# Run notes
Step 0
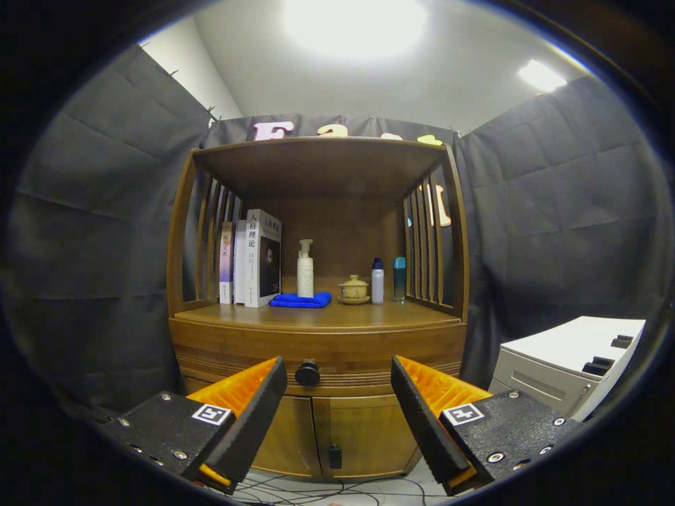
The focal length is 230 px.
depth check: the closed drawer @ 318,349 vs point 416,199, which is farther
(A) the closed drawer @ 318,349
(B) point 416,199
B
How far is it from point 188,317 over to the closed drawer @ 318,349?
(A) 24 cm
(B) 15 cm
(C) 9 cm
A
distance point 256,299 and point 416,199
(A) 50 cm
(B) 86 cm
A
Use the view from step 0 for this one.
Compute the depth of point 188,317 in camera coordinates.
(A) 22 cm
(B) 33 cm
B
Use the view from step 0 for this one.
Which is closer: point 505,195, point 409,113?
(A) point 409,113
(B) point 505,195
B
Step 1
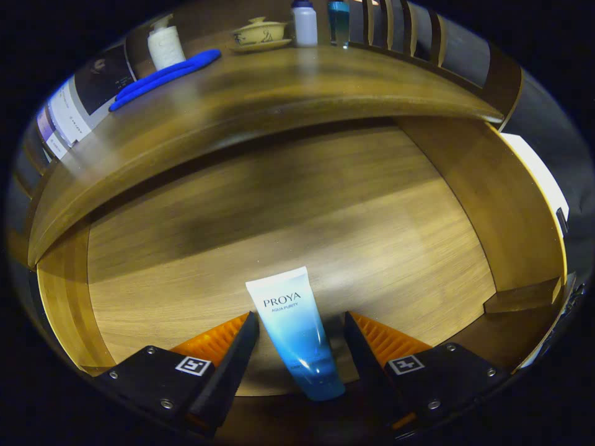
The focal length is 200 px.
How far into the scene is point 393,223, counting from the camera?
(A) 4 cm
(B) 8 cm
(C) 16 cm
C
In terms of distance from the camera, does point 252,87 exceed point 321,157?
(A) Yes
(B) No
B
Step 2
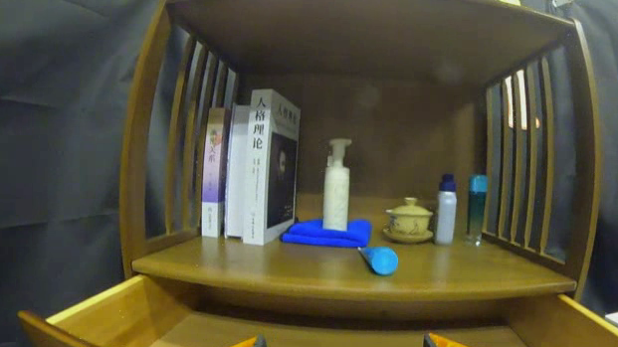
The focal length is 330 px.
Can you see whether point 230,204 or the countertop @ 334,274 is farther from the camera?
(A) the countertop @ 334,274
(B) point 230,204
B
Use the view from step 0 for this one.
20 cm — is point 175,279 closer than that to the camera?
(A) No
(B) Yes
A
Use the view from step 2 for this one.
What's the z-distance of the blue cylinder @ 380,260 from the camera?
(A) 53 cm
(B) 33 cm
B
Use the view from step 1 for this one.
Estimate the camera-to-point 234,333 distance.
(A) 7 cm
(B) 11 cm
B
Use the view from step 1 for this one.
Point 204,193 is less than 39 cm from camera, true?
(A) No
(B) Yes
B
